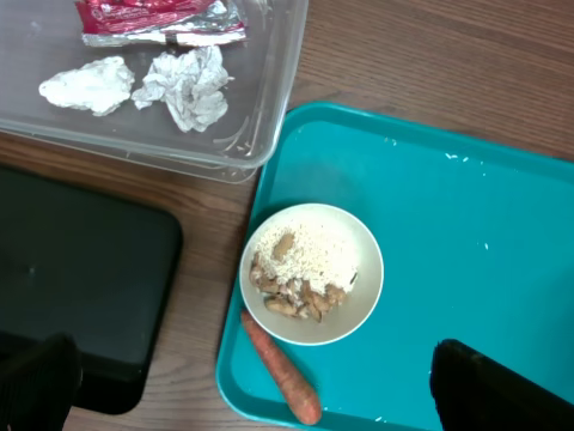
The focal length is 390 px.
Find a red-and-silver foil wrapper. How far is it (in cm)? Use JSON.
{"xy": [188, 23], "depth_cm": 30.3}
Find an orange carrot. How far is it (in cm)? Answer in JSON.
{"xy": [301, 399], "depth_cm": 35.1}
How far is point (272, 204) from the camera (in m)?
0.36
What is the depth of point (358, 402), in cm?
38.3
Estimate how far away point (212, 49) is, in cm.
31.1
